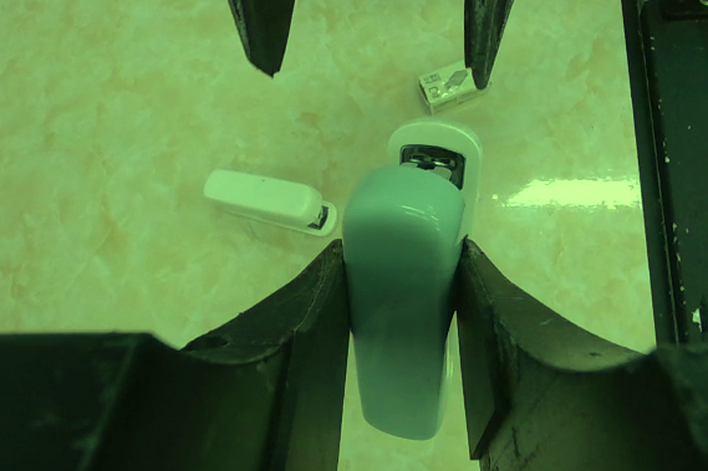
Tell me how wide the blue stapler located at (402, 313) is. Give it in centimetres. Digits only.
2.6
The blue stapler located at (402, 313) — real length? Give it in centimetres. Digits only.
9.6
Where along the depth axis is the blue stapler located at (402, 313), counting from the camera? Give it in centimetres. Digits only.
12.3
